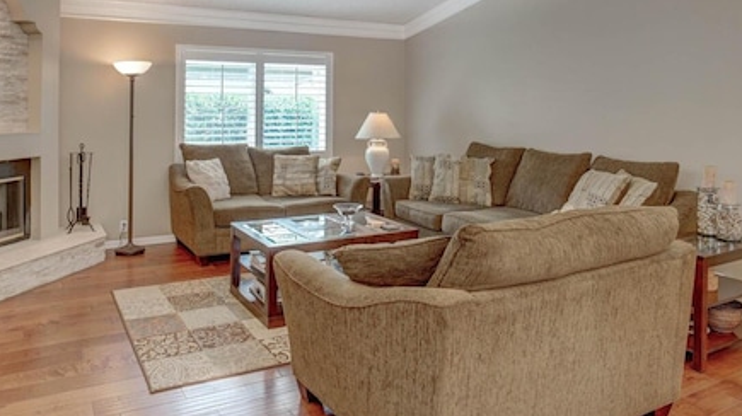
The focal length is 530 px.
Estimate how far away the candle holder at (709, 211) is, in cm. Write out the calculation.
Edges: (708, 187), (707, 236)
Real span ≈ 29.1 cm
Span in the image = √((708 − 707)² + (236 − 187)²) = 49 px
Distance from the camera = focal length × real span / span in the image = 530 × 29.1 / 49 = 314.8 cm
